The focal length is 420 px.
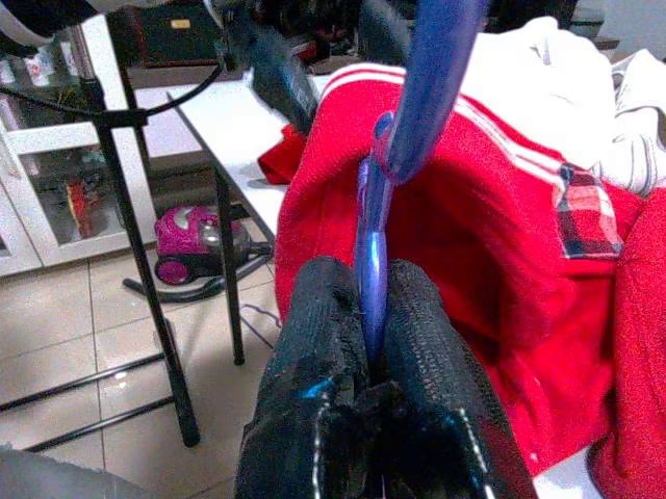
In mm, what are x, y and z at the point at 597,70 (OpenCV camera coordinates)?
(233, -156, 364)

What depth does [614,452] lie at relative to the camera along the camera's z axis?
206 mm

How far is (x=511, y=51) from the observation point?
1.350ft

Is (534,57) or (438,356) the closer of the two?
(438,356)

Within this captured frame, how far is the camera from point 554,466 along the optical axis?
0.732ft

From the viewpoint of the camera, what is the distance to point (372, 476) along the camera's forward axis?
0.060m

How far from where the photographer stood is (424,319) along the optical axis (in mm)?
69

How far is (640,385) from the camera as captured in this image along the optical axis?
206 mm

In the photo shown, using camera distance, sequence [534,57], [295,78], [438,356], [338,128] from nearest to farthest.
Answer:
[438,356] → [338,128] → [295,78] → [534,57]

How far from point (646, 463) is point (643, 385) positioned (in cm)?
3.5

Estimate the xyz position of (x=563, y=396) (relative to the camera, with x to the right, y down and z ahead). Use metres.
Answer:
(0.119, 0.077, 0.214)

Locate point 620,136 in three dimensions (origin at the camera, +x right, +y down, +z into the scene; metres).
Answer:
(0.251, -0.097, 0.361)

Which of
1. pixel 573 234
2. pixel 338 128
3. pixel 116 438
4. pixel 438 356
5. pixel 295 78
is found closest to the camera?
pixel 438 356

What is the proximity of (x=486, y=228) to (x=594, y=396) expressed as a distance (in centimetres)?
14.0

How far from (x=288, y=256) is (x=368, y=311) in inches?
3.26

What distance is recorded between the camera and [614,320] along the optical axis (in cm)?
23.4

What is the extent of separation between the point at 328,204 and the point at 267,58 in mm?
87

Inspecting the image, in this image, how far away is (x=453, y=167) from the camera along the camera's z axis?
0.130 meters

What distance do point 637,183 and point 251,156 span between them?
390 mm

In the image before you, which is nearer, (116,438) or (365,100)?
(365,100)

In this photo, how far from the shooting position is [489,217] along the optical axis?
13.6 centimetres

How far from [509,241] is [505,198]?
0.016 m
